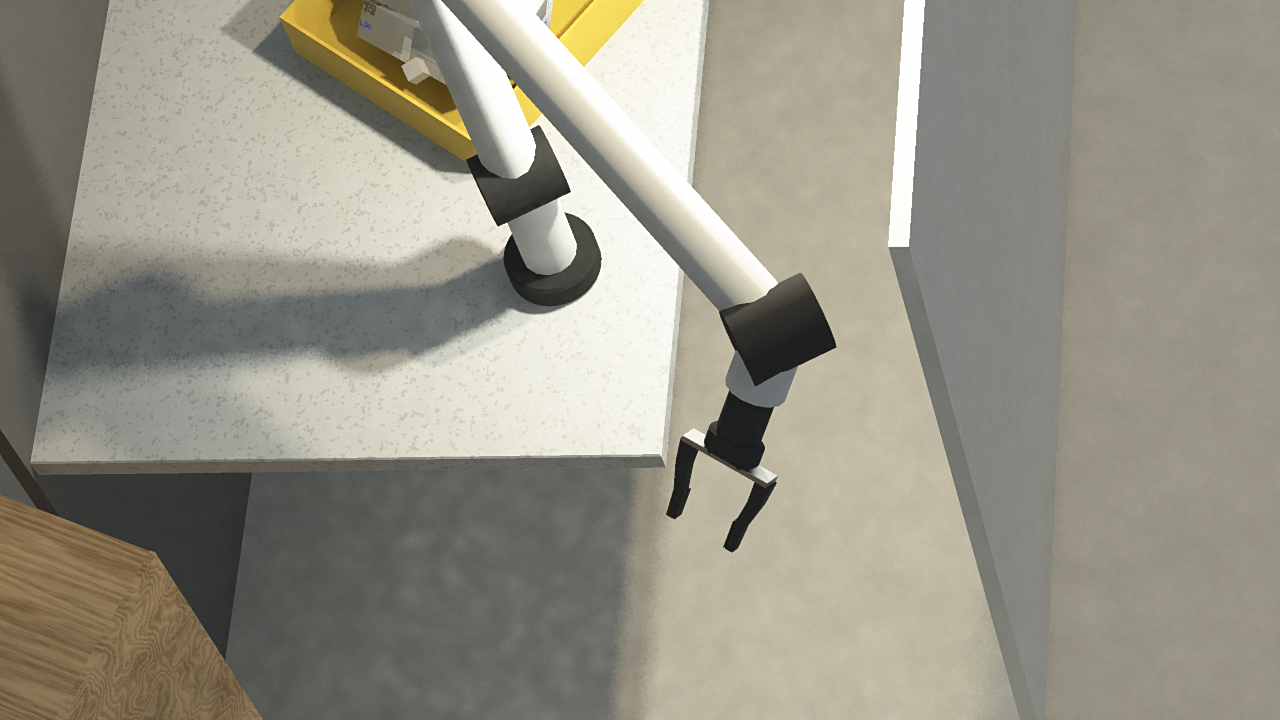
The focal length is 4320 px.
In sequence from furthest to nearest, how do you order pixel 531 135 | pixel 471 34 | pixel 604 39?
pixel 604 39 → pixel 531 135 → pixel 471 34

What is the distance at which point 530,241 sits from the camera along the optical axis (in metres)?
4.683

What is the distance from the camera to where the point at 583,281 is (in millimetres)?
4743

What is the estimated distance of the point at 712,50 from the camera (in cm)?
579.4

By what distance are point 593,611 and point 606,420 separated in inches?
30.63

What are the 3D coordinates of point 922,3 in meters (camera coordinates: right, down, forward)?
(0.283, -0.357, 4.322)

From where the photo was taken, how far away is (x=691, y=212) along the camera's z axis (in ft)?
13.690

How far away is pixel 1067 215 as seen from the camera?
5.565 meters

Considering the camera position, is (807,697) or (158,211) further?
(807,697)

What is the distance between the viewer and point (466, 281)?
15.755ft

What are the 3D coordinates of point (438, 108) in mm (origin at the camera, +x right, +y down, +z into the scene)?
(-229, -286, 4918)

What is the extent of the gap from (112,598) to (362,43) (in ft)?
3.938

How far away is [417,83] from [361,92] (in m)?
0.090

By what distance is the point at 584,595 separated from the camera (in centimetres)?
543.1

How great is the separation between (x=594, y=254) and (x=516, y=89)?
0.718ft

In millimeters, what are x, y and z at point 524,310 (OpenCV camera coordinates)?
(-128, -55, 4769)

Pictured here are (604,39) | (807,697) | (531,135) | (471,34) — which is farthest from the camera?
(807,697)

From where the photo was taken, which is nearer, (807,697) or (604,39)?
(604,39)

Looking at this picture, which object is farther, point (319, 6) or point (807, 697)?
point (807, 697)

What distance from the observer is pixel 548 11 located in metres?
4.837

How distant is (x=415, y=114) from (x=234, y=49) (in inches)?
10.91

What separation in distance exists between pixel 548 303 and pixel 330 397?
0.262 meters

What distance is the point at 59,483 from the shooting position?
488.8 cm
